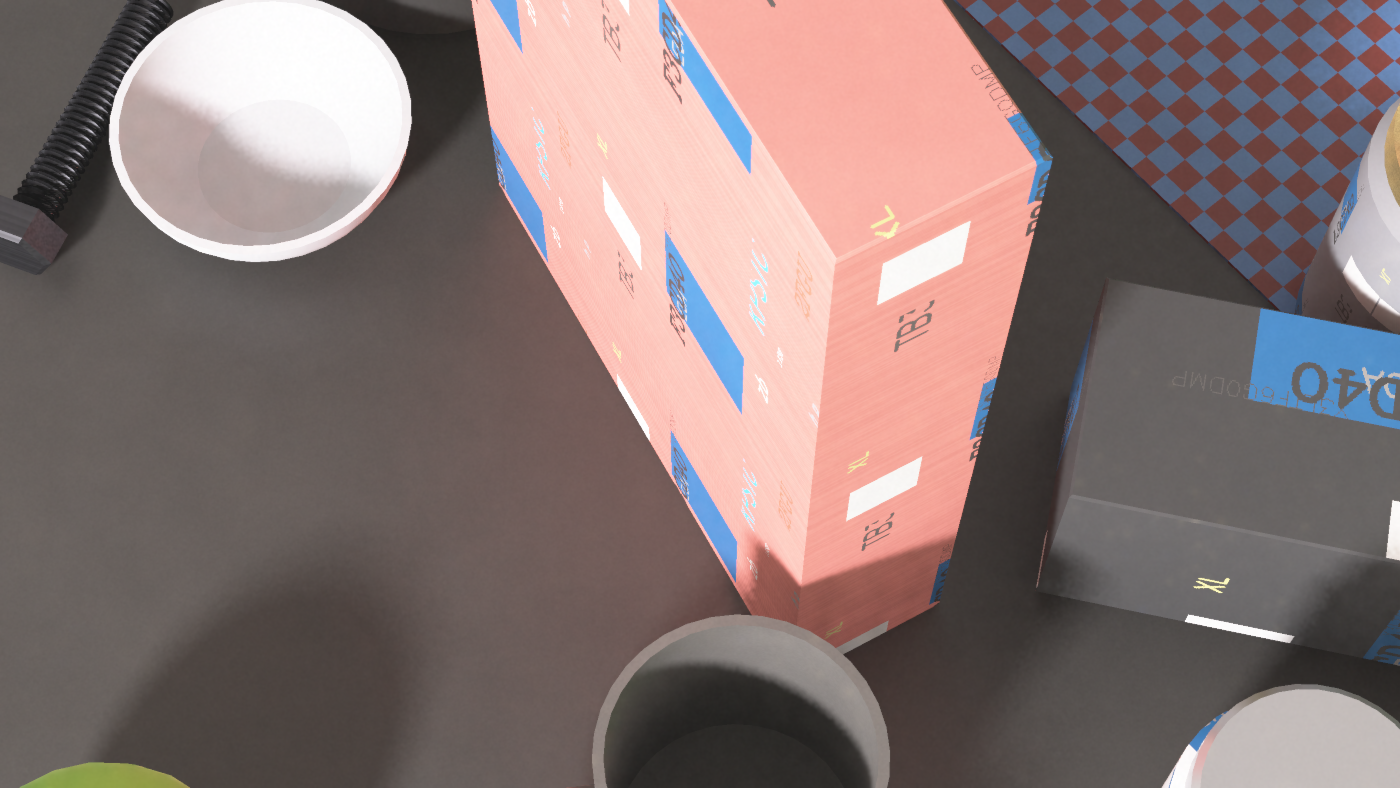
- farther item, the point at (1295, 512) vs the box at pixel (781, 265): the point at (1295, 512)
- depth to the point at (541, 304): 80.6 centimetres
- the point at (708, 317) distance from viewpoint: 63.0 centimetres
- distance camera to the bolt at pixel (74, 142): 81.1 centimetres
